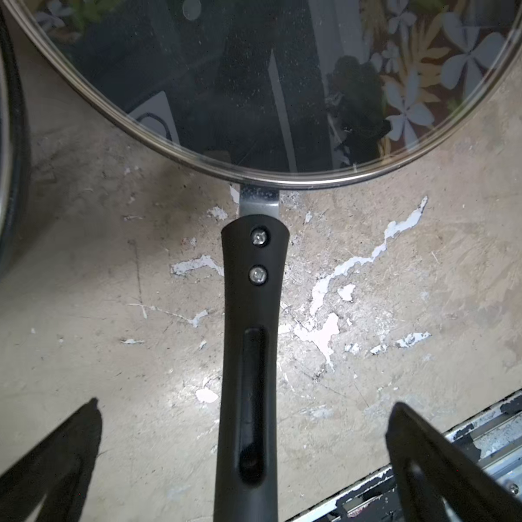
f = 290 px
(1) how far till the fingertips are even with the black handle at (251, 338)
Answer in a sentence.
Solution: Depth-wise, along the approach, the black handle at (251, 338) lies in front of the fingers by 0.045 meters.
(2) The black handle at (251, 338) sideways from the fingers: how far? Answer in a sentence.
Solution: To be in line with the black handle at (251, 338), the fingertips should slide 0.002 meters right.
